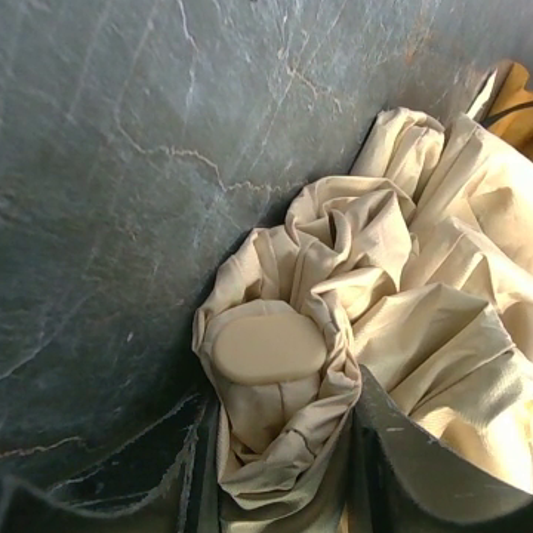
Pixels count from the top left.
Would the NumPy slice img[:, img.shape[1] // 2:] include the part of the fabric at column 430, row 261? yes
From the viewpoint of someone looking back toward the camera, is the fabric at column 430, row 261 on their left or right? left
